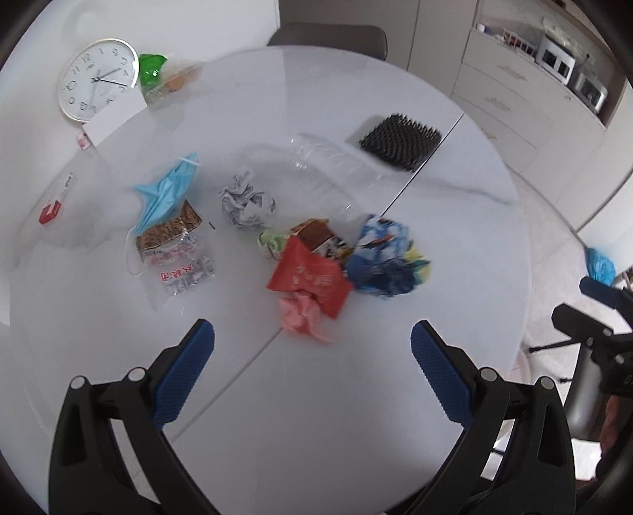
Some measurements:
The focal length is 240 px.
Q1. Do you think the point at (134, 373) or the point at (273, 302) is closer to the camera? Reply in plain English.
A1. The point at (134, 373) is nearer.

Q2. How far does the camera sit from the point at (370, 201)? [centimetres] Reply in plain English.
A2. 29.0 centimeters from the camera.

Q3. I need to know: is the point at (306, 61) nearer the camera than the point at (263, 332) is? (yes/no)
A3. No.

Q4. Compute the norm of the vector from the point at (370, 201) to the point at (239, 308). [centimetres] Reply in plain English.
A4. roughly 19.7 centimeters

Q5. Is the gap between the camera and the point at (239, 308) smaller than 60 centimeters? (yes/no)
A5. Yes.

Q6. quick q: the point at (354, 464) under 30 centimeters from the cam? (yes/no)
A6. Yes.

Q7. How far apart, point to point, are the point at (354, 464) and the point at (273, 302)? [centimetres] Reply in plain English.
A7. Somewhere around 18.1 centimeters.

